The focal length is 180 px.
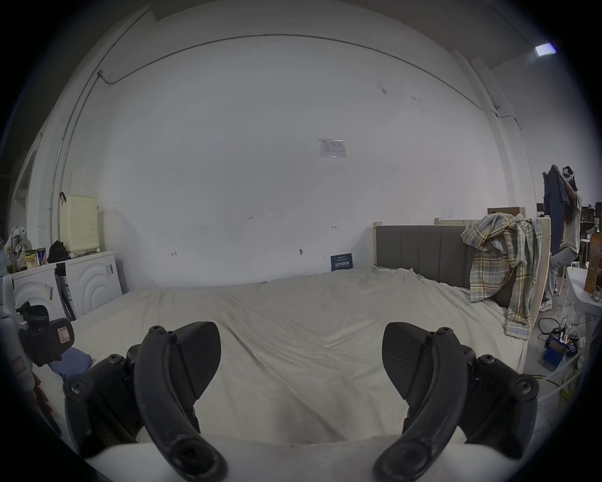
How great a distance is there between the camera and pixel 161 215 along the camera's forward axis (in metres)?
1.10

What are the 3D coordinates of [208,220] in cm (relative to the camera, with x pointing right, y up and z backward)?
(-66.1, 15.1, -117.2)

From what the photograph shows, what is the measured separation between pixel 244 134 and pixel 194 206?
66.4 cm

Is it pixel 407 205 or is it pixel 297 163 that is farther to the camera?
pixel 407 205

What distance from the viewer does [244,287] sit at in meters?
1.07

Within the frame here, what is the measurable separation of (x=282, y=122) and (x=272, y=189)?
0.57 m

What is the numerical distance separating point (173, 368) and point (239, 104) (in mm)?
1662

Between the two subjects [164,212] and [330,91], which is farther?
[330,91]

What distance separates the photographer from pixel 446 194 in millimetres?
1515

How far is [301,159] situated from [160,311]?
4.391ft

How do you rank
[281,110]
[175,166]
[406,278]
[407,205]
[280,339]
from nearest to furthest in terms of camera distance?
1. [280,339]
2. [406,278]
3. [175,166]
4. [281,110]
5. [407,205]

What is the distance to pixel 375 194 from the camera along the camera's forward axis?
1.36 meters

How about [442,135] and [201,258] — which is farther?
[442,135]

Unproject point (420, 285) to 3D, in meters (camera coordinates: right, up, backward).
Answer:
(0.563, -0.206, -0.701)

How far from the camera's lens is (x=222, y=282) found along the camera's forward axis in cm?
120.8

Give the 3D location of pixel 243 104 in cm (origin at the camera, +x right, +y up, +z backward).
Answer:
(-47.0, 112.8, -114.1)

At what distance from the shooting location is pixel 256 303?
80.6 centimetres

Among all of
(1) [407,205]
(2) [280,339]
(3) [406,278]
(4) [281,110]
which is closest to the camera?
(2) [280,339]

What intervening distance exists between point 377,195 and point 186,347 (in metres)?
1.54

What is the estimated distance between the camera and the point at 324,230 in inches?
51.61

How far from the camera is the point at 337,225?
4.348 feet

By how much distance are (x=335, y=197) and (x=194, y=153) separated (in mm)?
1154

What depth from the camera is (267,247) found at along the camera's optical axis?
1.25 metres
